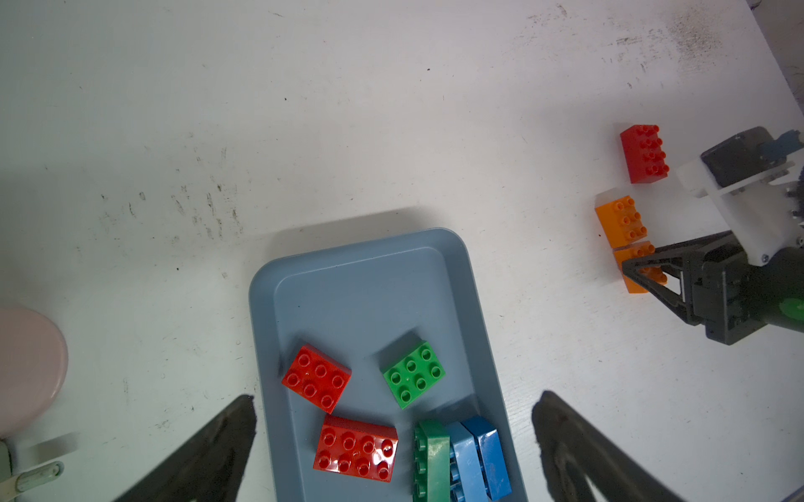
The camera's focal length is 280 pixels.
the grey-blue tray seen at (361, 278) side relative to gripper (left/right) ... left
the darker blue brick seen at (489, 456) side relative to gripper (left/right) ... right
the dark green brick seen at (432, 460) side relative to gripper (left/right) ... right
the pale blue brick seen at (461, 460) side relative to gripper (left/right) ... right
approach-axis distance from fingertips to the darker blue brick seen at (489, 456) (millimeters) ... 73
